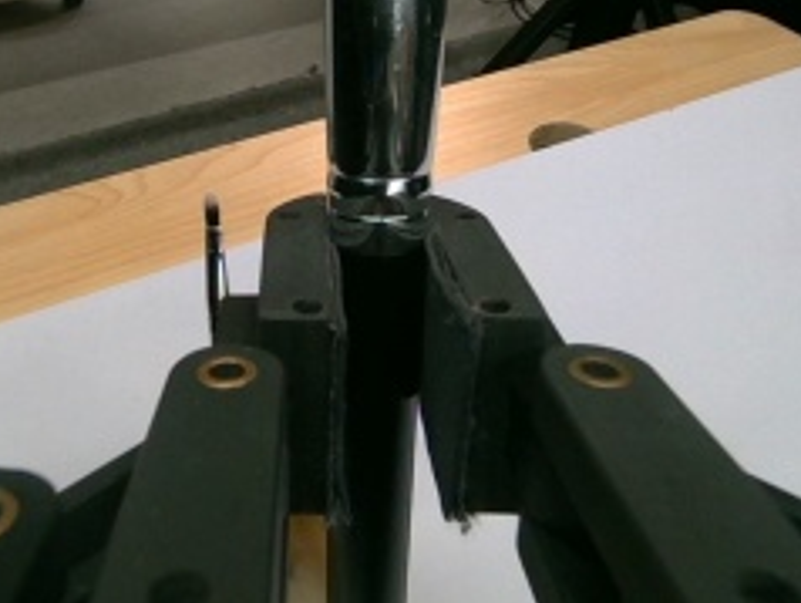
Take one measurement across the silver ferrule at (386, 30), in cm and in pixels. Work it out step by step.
Real size ≈ 1.4 cm
Edges: (328, 30), (442, 30)
Apparent size = 442 - 328 = 114 px
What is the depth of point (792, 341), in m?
0.300
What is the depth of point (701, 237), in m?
0.344
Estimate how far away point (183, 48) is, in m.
1.619
